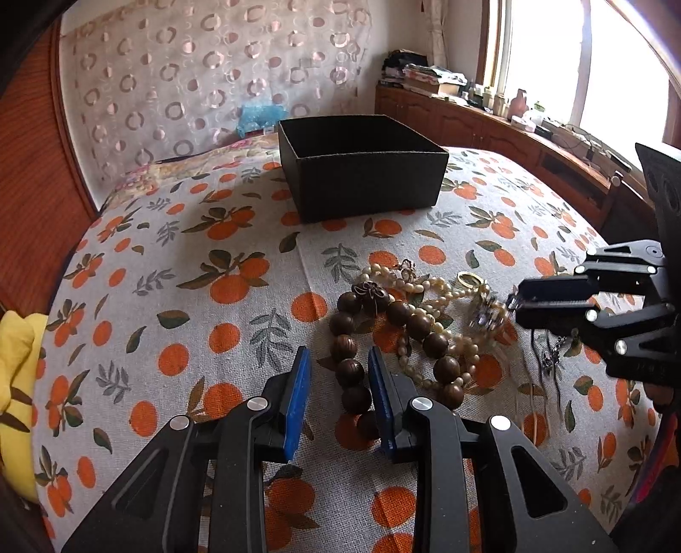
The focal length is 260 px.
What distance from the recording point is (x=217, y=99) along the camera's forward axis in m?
1.346

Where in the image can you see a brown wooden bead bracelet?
(353, 362)

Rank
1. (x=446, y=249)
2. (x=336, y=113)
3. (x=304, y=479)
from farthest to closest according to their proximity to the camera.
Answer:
(x=336, y=113)
(x=446, y=249)
(x=304, y=479)

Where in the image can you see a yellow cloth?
(16,383)

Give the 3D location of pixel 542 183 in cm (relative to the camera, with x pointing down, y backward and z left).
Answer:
(-18.4, -32.2, -34.7)

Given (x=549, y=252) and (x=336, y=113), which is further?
(x=336, y=113)

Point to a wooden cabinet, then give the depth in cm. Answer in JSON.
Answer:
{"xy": [489, 127], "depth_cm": 105.2}

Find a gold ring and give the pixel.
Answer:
(470, 279)

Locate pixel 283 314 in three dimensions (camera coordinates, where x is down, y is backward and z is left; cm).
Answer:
(1.4, -14.8, 3.3)

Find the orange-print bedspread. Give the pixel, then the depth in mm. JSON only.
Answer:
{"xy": [178, 297], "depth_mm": 152}

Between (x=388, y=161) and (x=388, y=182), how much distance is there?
0.019 meters

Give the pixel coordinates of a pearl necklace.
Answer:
(419, 289)

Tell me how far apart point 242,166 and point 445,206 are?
23.4 centimetres

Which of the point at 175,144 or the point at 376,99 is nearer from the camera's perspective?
the point at 175,144

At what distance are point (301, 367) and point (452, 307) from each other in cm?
10.2

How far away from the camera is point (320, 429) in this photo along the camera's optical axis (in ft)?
0.355

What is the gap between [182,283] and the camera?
0.160 meters

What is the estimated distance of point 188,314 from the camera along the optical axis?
144 mm

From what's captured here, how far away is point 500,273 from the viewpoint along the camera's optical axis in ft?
0.577

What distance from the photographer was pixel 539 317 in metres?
0.118

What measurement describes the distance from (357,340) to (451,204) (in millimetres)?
179

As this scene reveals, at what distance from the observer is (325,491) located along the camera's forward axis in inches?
3.50

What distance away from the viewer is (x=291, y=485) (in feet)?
0.295
